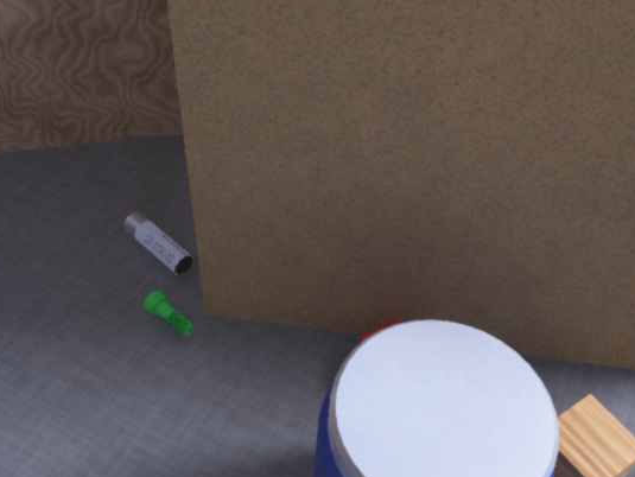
[INFO] closer to viewer the spot at pixel (564, 401) vs the spot at pixel (432, 196): The spot at pixel (432, 196).
[INFO] closer to viewer the bolt at (167, 312) vs the block at (590, 456): The block.
[INFO] closer to viewer the battery at (158, 243) vs the jar at (432, 440): The jar.
[INFO] closer to viewer the spot at pixel (567, 242) vs the spot at pixel (254, 293): The spot at pixel (567, 242).
